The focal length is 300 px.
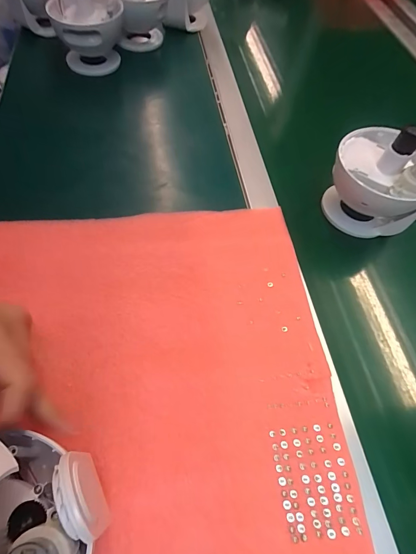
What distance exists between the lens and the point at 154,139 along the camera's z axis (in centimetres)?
47.2

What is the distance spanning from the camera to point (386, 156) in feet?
1.220

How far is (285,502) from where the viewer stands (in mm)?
229

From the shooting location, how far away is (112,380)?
0.860ft

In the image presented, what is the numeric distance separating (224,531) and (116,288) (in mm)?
233

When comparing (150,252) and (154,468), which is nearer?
(154,468)

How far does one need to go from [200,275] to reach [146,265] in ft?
0.202

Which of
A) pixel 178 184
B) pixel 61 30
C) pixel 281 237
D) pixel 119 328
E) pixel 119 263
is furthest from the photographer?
pixel 61 30

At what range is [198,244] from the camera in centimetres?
35.8

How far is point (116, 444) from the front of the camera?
23.5cm

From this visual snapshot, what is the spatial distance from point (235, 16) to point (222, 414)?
92.9 cm

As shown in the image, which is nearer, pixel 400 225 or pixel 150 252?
pixel 150 252

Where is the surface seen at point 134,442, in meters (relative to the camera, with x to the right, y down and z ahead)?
(-0.062, 0.139, 0.238)

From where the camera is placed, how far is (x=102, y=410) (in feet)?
0.815

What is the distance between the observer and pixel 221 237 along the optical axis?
364 millimetres

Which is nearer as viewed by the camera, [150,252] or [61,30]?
[150,252]

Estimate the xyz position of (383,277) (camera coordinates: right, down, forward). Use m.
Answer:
(0.309, 0.004, 0.571)

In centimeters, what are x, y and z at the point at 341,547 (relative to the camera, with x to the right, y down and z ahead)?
(9.9, 20.2, 21.8)

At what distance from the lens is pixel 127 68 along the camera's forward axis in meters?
0.589

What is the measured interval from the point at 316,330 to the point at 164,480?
0.196m

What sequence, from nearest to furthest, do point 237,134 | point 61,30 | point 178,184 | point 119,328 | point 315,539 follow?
point 315,539, point 119,328, point 178,184, point 61,30, point 237,134

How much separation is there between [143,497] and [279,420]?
0.129 m

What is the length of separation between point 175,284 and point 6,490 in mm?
222
